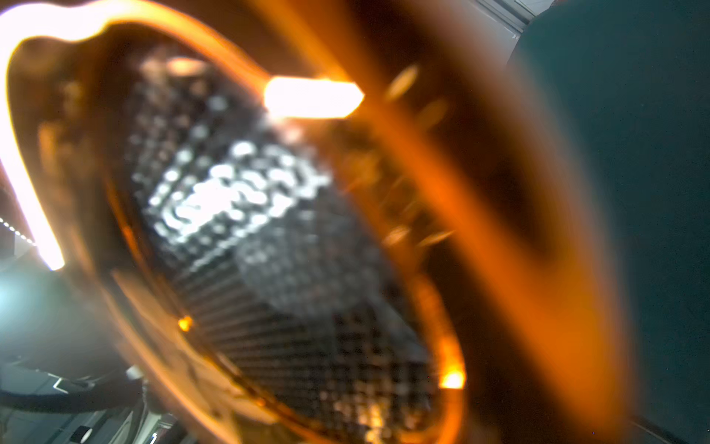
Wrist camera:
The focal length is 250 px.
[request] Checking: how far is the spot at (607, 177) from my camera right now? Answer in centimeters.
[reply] 25 cm or so.
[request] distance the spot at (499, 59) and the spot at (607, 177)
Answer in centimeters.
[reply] Best guess: 41 cm.
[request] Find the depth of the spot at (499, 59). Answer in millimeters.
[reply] 544 mm or so.
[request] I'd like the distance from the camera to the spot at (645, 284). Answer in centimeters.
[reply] 19 cm.
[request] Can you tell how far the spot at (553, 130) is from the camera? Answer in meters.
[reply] 0.34 m, roughly.
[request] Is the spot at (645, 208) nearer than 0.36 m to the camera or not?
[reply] yes
